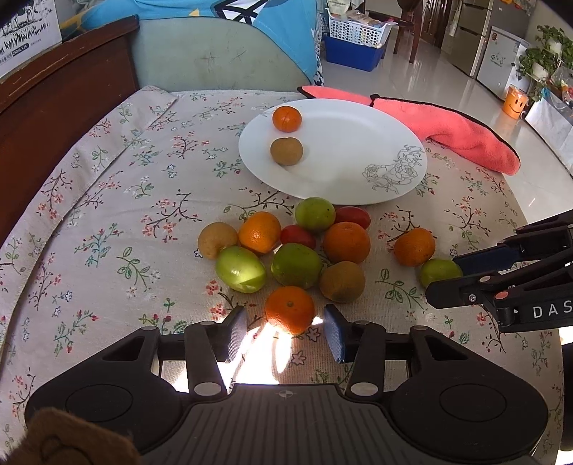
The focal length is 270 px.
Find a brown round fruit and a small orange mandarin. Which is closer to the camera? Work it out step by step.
Brown round fruit: pixel (287, 151), depth ≈ 24.3 cm
Small orange mandarin: pixel (290, 309), depth ≈ 15.2 cm
Comparison: 15.2 < 24.3
Answer: small orange mandarin
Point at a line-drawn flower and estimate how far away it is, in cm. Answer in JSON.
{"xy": [408, 164], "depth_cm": 24.9}
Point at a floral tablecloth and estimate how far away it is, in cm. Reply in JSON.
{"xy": [107, 200], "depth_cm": 23.4}
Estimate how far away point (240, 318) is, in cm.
12.6
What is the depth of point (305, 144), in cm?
28.2
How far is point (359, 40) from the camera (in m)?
1.277
